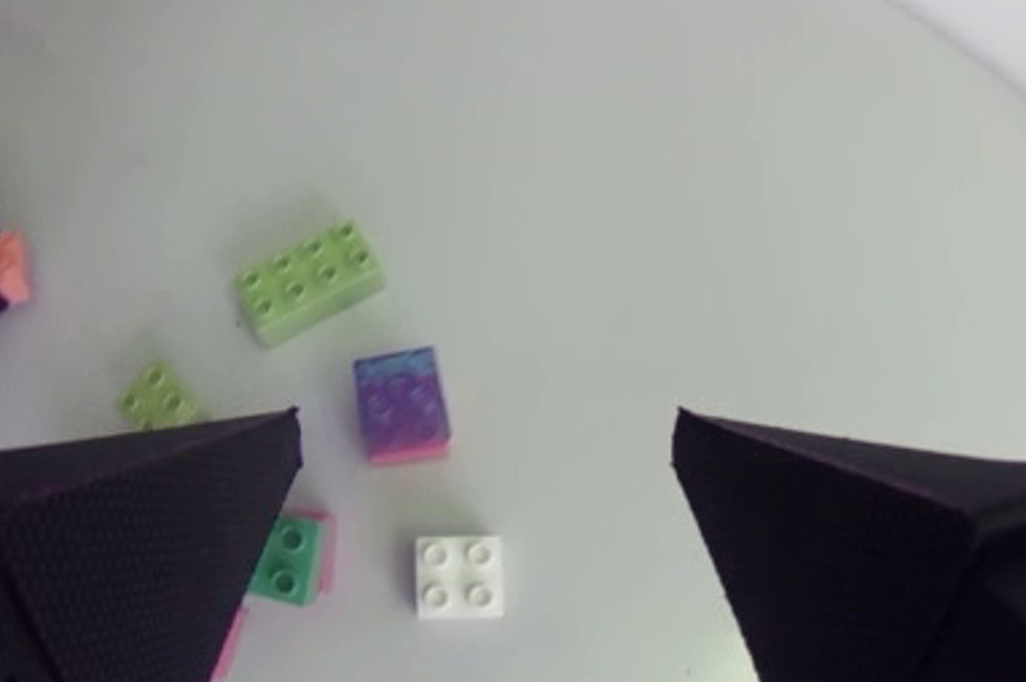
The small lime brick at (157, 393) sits 22.9 centimeters from the camera.
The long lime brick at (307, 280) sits 26.1 centimeters from the camera.
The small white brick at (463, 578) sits 20.3 centimeters from the camera.
